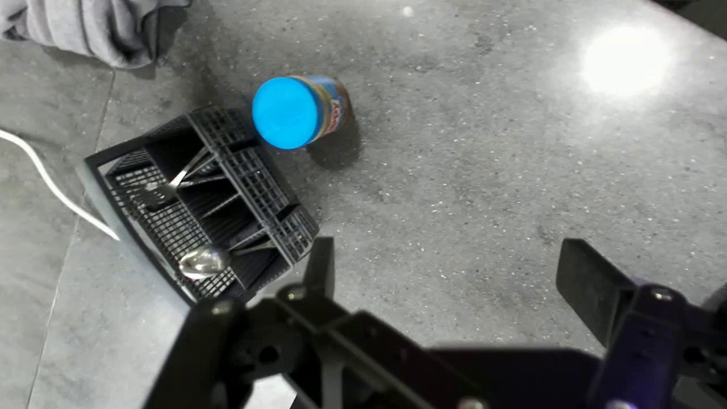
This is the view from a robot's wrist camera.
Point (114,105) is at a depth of 617 millimetres.
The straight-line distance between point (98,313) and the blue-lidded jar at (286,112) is 577 millimetres.
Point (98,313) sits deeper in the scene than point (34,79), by 96 millimetres.
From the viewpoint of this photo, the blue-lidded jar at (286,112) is 421 millimetres away.
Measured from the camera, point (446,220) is 560 millimetres away.
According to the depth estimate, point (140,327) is 725 millimetres from the camera.
